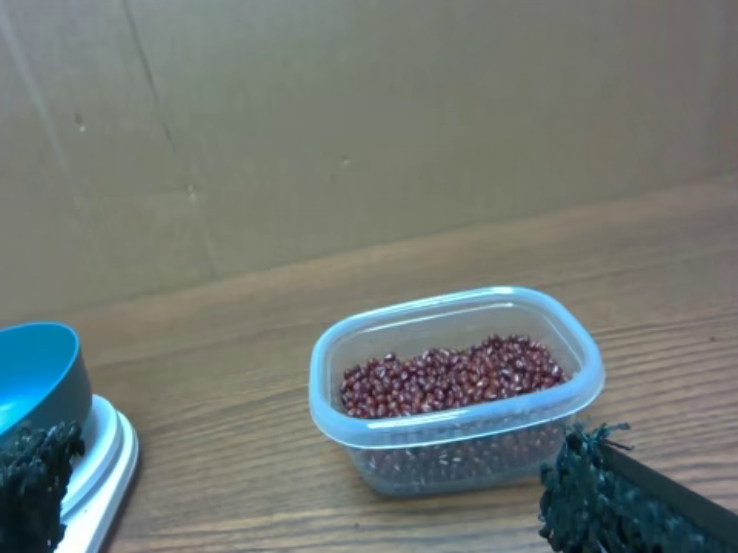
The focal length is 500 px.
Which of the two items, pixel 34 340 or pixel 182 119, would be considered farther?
pixel 182 119

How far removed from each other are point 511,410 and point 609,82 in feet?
1.556

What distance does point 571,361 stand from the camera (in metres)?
0.296

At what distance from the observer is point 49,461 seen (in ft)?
0.270

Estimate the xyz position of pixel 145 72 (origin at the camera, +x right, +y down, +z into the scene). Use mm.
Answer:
(-250, -228, 531)

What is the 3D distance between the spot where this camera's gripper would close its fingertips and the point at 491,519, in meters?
0.223

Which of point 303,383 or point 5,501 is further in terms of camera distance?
point 303,383

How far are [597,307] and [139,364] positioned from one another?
16.84 inches

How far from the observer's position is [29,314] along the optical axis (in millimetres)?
644

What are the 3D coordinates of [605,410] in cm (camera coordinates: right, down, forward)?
(14.9, 8.6, 33.5)

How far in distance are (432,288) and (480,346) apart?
0.167 m

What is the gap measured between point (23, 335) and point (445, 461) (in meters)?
0.329

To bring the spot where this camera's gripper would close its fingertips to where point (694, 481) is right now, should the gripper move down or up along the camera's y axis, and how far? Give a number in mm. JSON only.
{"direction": "down", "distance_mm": 74}

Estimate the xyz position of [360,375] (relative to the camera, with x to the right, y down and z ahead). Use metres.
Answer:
(-0.007, 0.068, 0.342)

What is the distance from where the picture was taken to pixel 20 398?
0.371 m

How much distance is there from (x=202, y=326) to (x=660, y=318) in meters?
0.425

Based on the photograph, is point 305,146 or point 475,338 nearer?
point 475,338

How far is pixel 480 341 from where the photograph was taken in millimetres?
357

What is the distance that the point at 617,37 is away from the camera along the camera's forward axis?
1.836ft

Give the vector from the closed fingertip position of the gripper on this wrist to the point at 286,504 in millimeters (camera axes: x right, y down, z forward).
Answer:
(-41, 109, 214)

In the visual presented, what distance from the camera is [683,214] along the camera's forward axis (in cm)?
55.5

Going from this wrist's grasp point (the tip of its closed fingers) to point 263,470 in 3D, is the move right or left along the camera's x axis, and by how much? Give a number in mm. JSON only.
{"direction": "left", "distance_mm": 62}

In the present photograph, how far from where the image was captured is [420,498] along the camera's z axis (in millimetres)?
298

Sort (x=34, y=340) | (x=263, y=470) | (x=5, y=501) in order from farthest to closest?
(x=34, y=340), (x=263, y=470), (x=5, y=501)

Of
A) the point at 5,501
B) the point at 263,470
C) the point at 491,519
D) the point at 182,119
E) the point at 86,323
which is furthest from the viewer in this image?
the point at 86,323

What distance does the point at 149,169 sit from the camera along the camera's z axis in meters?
0.577

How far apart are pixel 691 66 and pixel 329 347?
0.528m
